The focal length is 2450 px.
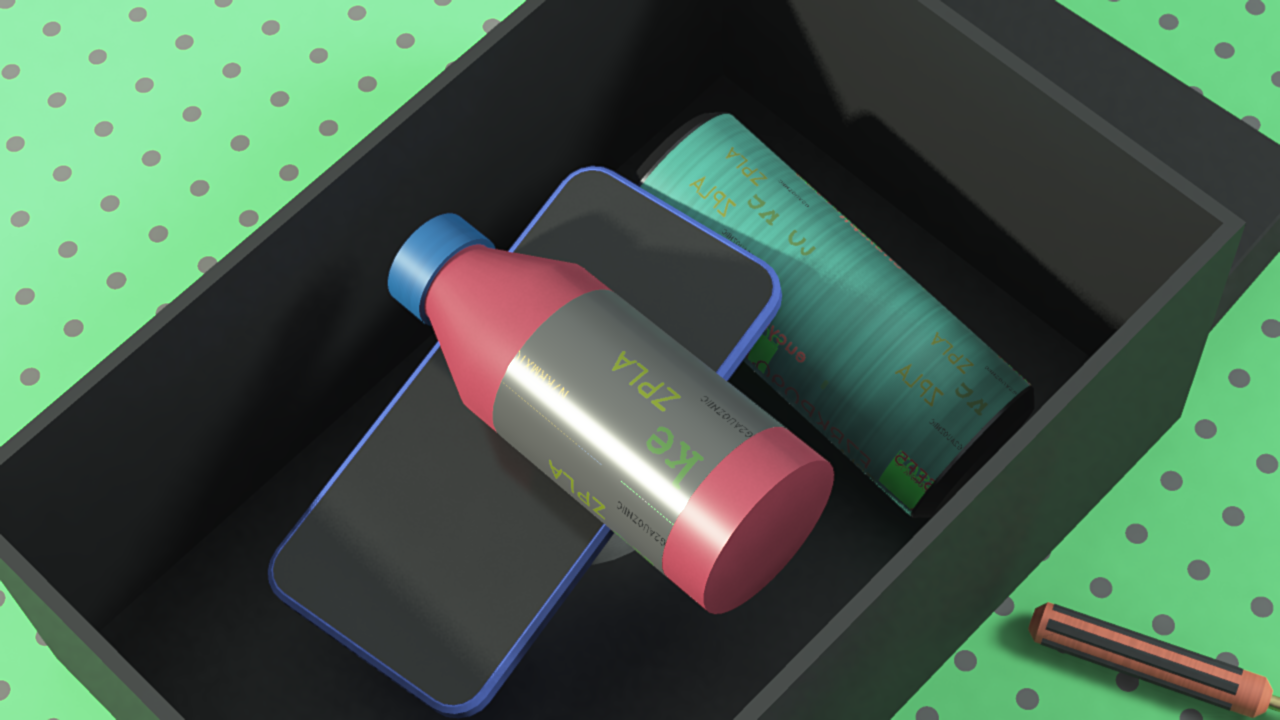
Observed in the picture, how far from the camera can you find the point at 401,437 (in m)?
0.709

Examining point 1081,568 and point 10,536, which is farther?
point 1081,568

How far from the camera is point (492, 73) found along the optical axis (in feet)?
2.367

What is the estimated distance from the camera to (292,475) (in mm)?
780

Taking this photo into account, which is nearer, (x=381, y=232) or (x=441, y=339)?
(x=441, y=339)

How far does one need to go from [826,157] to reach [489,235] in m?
0.121

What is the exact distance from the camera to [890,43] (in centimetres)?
74.1

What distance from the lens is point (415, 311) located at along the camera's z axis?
27.33 inches

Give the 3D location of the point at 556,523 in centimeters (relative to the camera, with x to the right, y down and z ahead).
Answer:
(-2.4, 4.6, 69.2)

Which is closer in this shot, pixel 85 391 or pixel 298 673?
pixel 85 391

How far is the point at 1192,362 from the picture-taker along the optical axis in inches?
29.03

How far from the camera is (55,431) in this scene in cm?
66.5

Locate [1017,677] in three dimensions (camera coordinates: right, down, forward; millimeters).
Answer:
(114, 96, 740)

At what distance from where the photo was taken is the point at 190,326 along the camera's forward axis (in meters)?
0.683

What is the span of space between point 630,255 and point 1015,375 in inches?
4.70

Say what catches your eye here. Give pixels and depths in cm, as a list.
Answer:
- bottle (616, 412): 64.5 cm
- phone (468, 510): 69.7 cm

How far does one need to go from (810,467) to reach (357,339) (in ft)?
0.604

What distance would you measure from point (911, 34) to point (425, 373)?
0.576 feet
